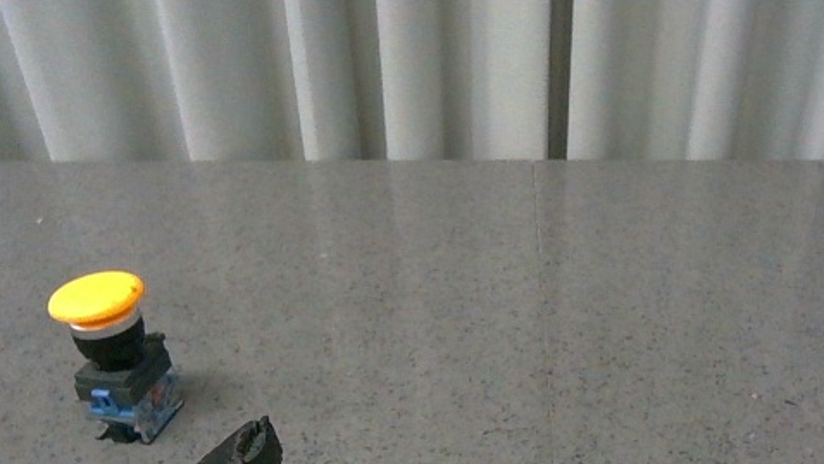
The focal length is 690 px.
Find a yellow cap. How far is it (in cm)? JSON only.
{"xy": [93, 300], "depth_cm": 29.4}
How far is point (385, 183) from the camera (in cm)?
60.7
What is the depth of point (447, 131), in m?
0.691
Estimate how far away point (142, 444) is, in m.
0.330
